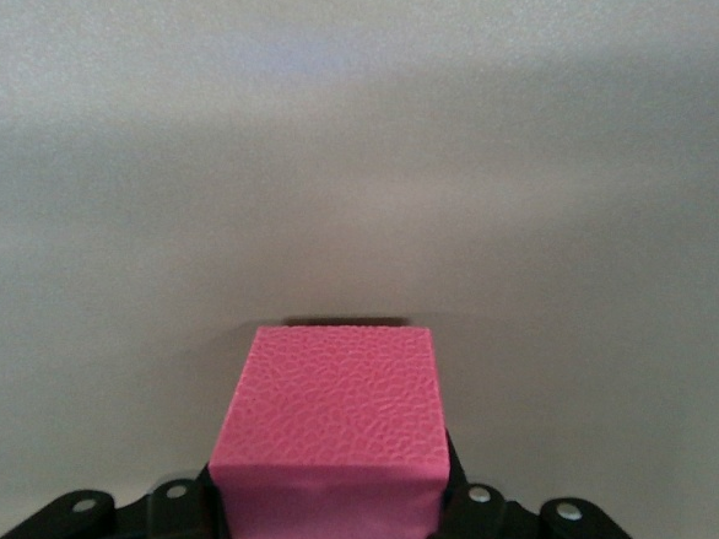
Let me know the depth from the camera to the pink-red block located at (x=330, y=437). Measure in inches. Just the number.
4.5
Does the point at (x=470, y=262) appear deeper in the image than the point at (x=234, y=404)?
Yes
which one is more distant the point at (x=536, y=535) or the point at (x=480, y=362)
point at (x=480, y=362)
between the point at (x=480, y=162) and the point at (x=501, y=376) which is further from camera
point at (x=501, y=376)
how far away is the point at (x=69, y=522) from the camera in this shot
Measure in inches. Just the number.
3.9
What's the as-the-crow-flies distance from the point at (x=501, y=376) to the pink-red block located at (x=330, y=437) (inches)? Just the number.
3.6
